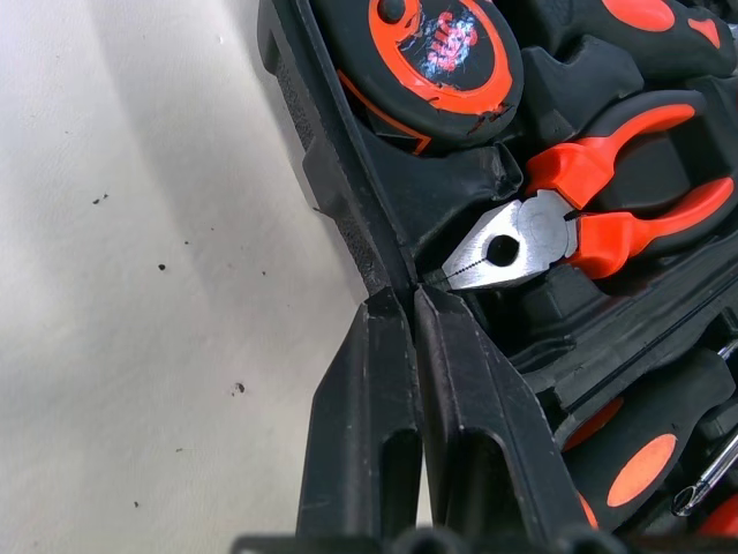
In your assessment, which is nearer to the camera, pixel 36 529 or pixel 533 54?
pixel 36 529

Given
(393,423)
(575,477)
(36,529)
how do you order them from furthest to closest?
(575,477) → (36,529) → (393,423)

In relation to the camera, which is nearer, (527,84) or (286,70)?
(286,70)

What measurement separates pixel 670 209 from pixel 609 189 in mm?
24

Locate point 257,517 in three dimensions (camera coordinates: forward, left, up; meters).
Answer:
(0.113, 0.028, -0.061)

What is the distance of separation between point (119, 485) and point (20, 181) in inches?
2.92

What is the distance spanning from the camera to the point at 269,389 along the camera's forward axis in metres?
0.119

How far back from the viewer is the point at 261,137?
12.7 cm

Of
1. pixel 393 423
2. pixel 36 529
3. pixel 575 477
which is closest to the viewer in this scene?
pixel 393 423

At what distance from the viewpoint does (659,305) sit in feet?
0.407

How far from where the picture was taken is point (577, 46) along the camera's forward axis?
0.137 meters

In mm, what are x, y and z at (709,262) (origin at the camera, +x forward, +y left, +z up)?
(137, -104, 4)

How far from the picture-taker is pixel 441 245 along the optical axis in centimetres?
10.7

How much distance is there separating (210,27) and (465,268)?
98 millimetres

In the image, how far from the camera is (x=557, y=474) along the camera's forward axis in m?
0.057

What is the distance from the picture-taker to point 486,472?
0.061 metres

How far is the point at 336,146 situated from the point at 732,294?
13.5cm

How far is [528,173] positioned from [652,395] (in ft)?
0.237

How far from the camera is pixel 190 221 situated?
0.387ft

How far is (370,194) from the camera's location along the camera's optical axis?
3.90 inches

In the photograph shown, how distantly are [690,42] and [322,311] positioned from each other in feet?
0.491

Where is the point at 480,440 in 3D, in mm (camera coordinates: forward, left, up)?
(60, -15, -22)
